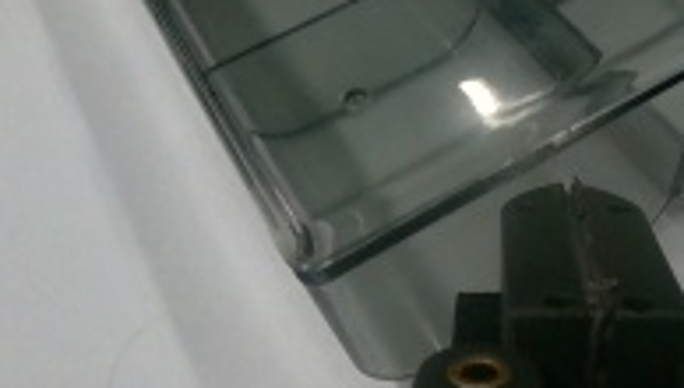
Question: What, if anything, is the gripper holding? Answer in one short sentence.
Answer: The gripper doesn't appear to be holding anything.

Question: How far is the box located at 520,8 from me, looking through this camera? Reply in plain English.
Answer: The camera's distance to the box located at 520,8 comes out to 5.9 in.

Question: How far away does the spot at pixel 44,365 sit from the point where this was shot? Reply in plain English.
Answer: The distance from the camera to the spot at pixel 44,365 is 5.8 in.

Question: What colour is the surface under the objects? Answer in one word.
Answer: White

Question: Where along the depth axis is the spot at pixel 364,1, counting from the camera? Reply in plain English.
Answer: The depth at the spot at pixel 364,1 is 7.1 in.

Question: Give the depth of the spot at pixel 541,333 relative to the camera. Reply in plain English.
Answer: Seen from the camera, the spot at pixel 541,333 lies at a depth of 2.9 in.

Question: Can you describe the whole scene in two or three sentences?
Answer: A see-through, smoky-tinted plastic container with a rounded corner rests on a plain, pale surface. A bright reflection shines on the plastic. Part of a dark gripper with a brass-coloured ring shows in the lower right.

